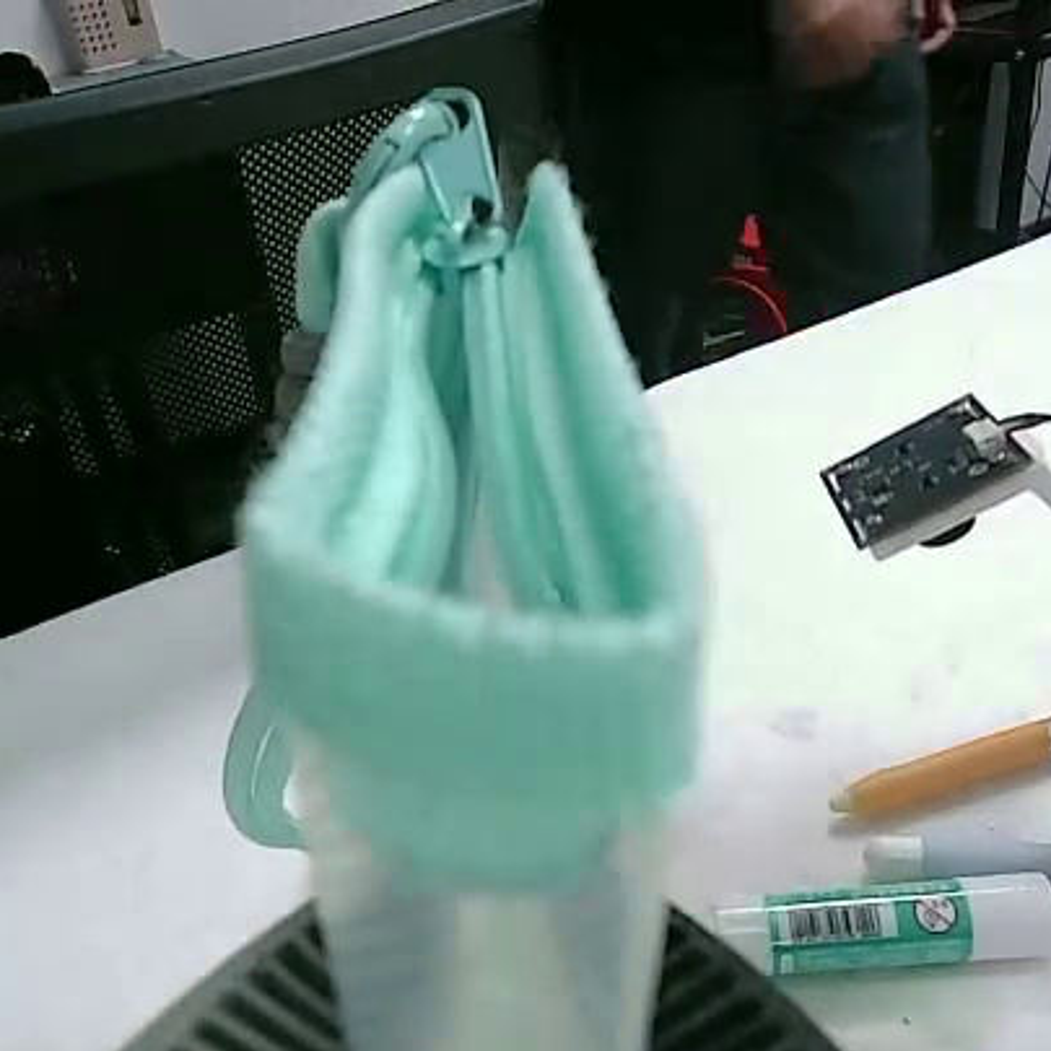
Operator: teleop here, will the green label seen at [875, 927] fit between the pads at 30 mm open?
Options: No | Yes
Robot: Yes
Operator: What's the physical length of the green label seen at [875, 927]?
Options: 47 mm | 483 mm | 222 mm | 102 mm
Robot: 47 mm
